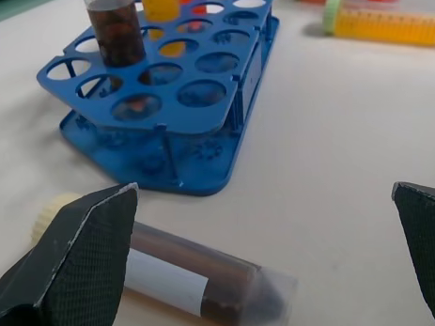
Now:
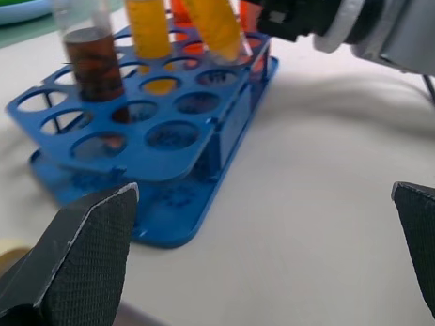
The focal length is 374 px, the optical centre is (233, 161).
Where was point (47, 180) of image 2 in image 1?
[80, 145]
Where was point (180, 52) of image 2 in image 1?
[188, 14]
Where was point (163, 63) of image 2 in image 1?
[174, 26]
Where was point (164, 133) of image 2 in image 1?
[192, 92]
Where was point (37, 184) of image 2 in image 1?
[70, 149]
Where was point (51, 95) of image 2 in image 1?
[73, 63]
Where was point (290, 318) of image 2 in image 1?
[322, 244]
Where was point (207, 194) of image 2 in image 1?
[232, 146]
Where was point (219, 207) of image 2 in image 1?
[245, 157]
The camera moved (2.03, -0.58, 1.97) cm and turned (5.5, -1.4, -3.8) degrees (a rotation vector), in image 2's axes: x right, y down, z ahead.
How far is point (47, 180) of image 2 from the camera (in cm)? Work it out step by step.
In image 1: (80, 145)
Lens distortion: small
Without the rotation = (80, 145) rotated by (-5.5, 1.4, 3.8) degrees = (91, 171)
Parallax in x = 91 − 47 = 44 px
Pixels from centre = 91 − 233 = -142 px
Depth = (focal length × move right − pixels from centre × move ahead) ÷ parallax = (374 × 2.03 − (-142) × 1.97) ÷ 44 = (759.22 − (-279.74)) ÷ 44 = 1038.96 ÷ 44 = 23.6 cm
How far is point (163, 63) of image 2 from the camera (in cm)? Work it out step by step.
In image 1: (174, 26)
Lens distortion: small
Without the rotation = (174, 26) rotated by (-5.5, 1.4, 3.8) degrees = (193, 63)
Parallax in x = 193 − 163 = 30 px
Pixels from centre = 193 − 233 = -40 px
Depth = (focal length × move right − pixels from centre × move ahead) ÷ parallax = (374 × 2.03 − (-40) × 1.97) ÷ 30 = (759.22 − (-78.8)) ÷ 30 = 838.02 ÷ 30 = 27.9 cm
